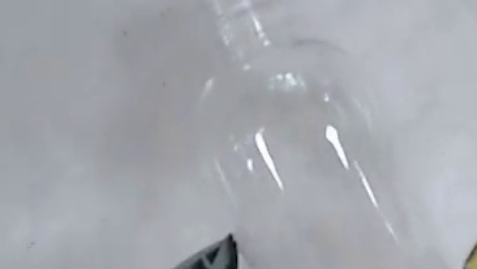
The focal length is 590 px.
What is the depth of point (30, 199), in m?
0.145
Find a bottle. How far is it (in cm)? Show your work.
Pixel: (292, 144)
Opposite edges: (249, 264), (396, 192)
Size in the image = √((396 - 249)² + (264 - 192)²) = 164 px
Physical size ≈ 4.1 cm
Distance from the camera = focal length × physical size / size in the image = 590 × 4.1 / 164 = 14.8 cm
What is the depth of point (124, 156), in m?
0.144
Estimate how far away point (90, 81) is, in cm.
14.1
